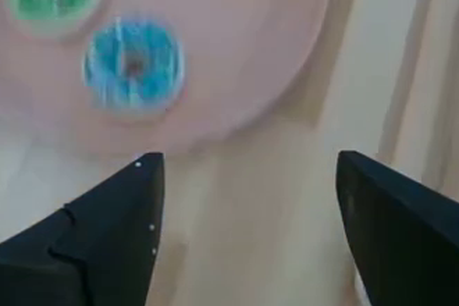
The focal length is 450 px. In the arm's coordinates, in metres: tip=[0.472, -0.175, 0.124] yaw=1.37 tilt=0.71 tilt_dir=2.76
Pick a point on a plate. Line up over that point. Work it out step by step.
Plate: at (287, 50)
Going straight down, the gripper lands at: (200, 217)
Offset right in the image ~ 0.039 m
Offset up in the image ~ 0.077 m
Image right, in the arm's axes = (cos(yaw), sin(yaw)) = (cos(1.37), sin(1.37)) = (0.199, 0.980)
Image up, in the arm's axes = (-sin(yaw), cos(yaw)) = (-0.980, 0.199)
Move = offset right * image right + offset up * image up = 0.039 * (0.199, 0.980) + 0.077 * (-0.980, 0.199) = (-0.068, 0.054) m
Target = tip + move = (0.472, -0.175) + (-0.068, 0.054) = (0.404, -0.121) m
Length of the move = sqrt((-0.068)**2 + 0.054**2) = 0.087 m
Lined up before moving (within 0.02 m)? 0.087 >= 0.02, so no
